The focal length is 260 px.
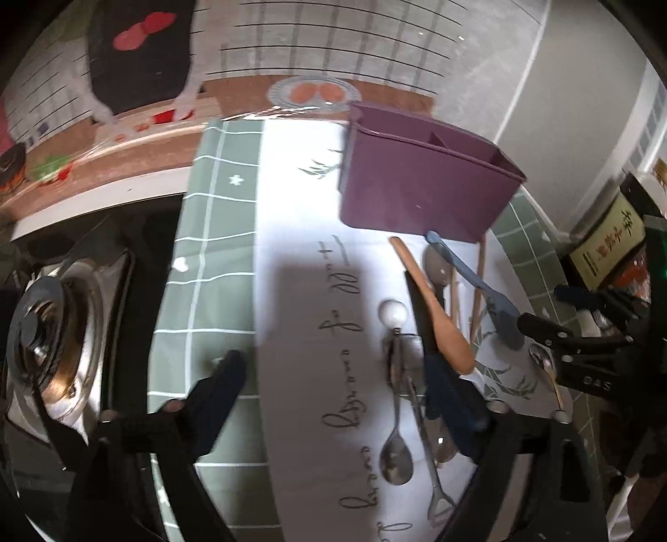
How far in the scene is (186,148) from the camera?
0.262 metres

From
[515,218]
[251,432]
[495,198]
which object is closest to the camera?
[251,432]

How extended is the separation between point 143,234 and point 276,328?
6.95 inches

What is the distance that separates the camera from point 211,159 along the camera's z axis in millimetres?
233

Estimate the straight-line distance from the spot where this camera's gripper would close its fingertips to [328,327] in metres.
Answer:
0.061

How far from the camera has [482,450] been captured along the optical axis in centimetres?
5.4

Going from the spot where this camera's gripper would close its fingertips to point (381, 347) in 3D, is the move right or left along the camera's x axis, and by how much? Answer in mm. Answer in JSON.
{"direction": "right", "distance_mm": 36}

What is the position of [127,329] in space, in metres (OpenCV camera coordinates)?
(-0.166, 0.038, 0.153)

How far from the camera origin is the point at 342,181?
0.236 metres

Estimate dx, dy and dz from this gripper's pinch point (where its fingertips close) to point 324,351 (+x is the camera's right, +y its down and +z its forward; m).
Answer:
(-0.007, 0.015, 0.050)

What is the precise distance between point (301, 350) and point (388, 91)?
323 mm

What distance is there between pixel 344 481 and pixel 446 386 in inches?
4.13

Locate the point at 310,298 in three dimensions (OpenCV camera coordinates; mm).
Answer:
(-19, 13, 201)

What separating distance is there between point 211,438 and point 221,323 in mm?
115

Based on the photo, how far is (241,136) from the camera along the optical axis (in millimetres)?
255

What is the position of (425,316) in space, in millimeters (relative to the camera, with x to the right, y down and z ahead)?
(77, 29, 206)

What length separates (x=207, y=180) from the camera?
0.741 ft

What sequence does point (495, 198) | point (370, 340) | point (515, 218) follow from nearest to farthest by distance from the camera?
point (370, 340), point (495, 198), point (515, 218)

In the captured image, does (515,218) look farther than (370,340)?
Yes

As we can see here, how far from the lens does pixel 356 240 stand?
0.243 metres

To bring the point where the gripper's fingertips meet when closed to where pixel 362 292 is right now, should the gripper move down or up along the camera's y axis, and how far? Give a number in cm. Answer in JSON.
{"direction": "up", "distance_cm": 2.6}

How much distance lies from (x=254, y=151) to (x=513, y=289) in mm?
341

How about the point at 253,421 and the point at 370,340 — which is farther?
the point at 370,340

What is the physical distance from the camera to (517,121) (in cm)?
27.3

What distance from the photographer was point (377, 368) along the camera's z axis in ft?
0.585

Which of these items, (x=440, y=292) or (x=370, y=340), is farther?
(x=440, y=292)
